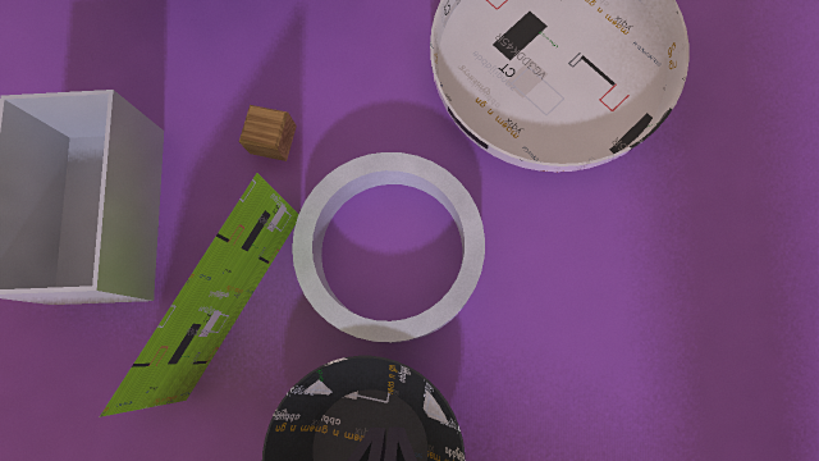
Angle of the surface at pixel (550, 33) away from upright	90°
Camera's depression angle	78°
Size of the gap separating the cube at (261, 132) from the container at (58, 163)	5.1 centimetres
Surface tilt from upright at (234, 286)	0°
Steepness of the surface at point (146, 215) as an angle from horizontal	90°
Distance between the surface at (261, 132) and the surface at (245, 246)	7.0 centimetres
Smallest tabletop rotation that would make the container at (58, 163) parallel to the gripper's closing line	89°
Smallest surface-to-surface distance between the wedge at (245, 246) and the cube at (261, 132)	2.0 centimetres
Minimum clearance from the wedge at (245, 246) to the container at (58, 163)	1.6 centimetres
